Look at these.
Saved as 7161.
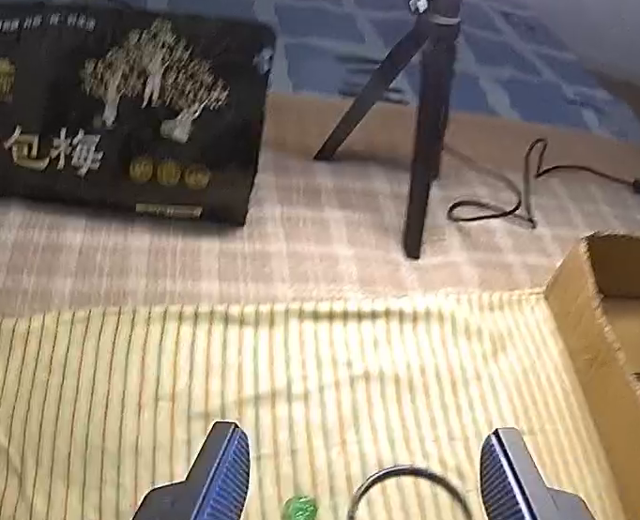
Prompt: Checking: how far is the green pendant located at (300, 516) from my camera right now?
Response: 27.5 centimeters

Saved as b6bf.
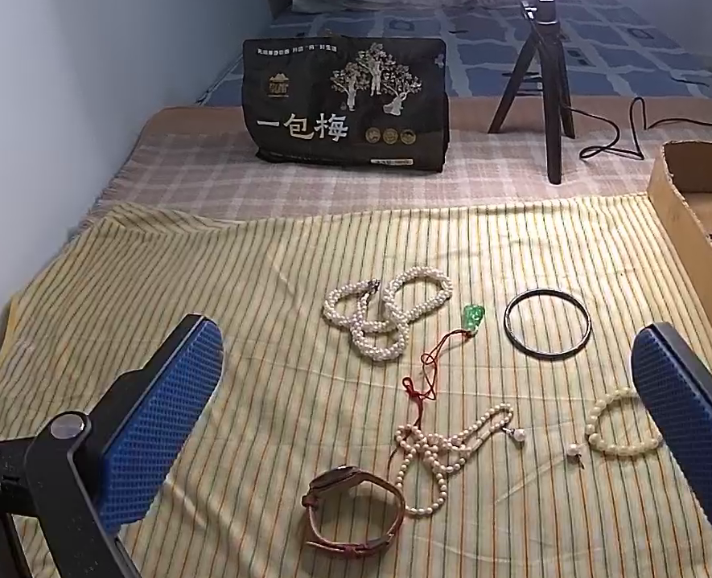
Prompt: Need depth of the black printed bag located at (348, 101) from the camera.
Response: 51.5 centimeters

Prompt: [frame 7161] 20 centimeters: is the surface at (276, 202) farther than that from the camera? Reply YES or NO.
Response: YES

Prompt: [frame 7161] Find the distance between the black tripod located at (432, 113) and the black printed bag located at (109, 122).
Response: 22.4 centimeters

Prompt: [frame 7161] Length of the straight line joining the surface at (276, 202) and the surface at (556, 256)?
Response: 24.3 centimeters

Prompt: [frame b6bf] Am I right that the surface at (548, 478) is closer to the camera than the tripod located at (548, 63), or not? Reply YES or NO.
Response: YES

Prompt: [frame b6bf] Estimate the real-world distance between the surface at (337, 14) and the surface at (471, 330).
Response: 102.0 centimeters

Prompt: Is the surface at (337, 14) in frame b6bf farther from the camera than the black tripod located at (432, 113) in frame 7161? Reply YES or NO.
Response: YES

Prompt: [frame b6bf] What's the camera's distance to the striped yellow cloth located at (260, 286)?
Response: 43.5 centimeters

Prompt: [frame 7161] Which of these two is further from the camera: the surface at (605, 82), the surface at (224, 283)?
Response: The surface at (605, 82)

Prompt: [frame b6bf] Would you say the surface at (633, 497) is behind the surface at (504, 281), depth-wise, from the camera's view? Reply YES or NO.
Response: NO

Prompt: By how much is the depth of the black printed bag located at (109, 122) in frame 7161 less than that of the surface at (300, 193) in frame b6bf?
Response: 16.5 centimeters

